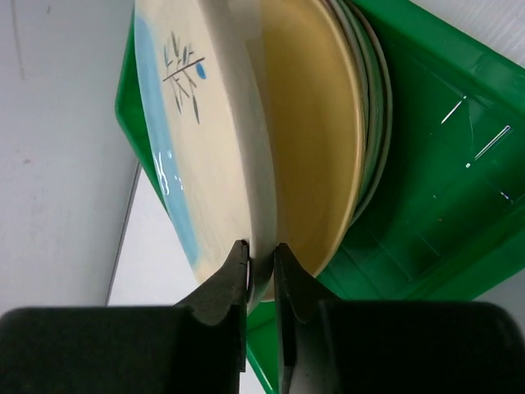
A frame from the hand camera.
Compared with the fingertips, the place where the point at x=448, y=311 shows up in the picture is lower.
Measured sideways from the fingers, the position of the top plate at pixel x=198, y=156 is 4.1 cm to the left.
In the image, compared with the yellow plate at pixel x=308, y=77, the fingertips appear lower.
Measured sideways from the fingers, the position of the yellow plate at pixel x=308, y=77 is 2.5 cm to the right.
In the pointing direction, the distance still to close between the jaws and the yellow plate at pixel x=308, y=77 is 7.7 cm.
